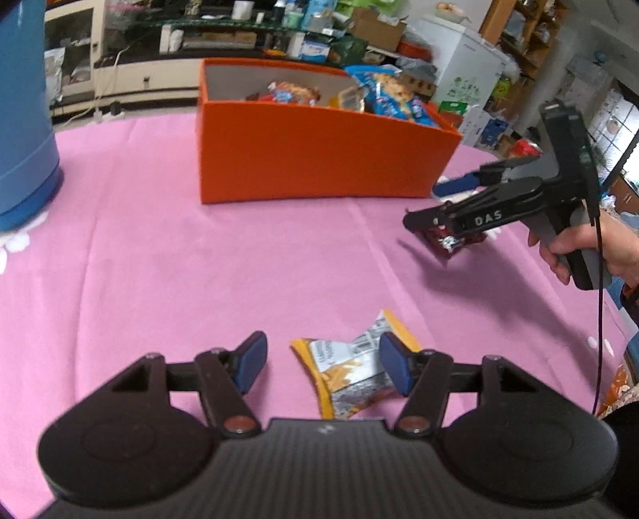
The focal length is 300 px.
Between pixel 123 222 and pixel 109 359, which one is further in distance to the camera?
pixel 123 222

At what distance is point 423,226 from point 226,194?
0.595 feet

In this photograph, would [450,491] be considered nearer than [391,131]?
Yes

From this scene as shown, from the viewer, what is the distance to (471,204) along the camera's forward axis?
0.211 meters

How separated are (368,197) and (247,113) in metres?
0.179

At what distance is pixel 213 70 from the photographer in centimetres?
28.9

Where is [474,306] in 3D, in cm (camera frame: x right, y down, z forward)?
(14.7, 4.2, 27.4)

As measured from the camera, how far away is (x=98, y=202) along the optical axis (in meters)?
0.224

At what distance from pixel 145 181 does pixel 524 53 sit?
10.872 feet

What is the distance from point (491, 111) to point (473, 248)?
2379 mm

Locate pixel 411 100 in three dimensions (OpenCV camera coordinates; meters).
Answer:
(0.090, -0.180, 0.279)

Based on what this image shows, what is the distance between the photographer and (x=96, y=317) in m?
0.161

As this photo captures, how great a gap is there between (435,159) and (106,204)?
0.363 m

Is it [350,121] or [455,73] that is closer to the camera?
[350,121]

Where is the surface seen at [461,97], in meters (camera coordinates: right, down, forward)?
(0.916, -1.167, 1.674)

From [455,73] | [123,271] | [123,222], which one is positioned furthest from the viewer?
[455,73]

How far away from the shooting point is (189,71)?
1.061m

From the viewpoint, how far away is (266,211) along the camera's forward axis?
0.910 ft

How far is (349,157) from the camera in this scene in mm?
279

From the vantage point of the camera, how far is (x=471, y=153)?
609mm

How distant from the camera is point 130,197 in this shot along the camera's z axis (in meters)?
0.240

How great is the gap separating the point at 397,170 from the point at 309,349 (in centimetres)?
22.7

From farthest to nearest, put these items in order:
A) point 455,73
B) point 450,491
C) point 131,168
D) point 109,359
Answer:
point 455,73, point 131,168, point 109,359, point 450,491
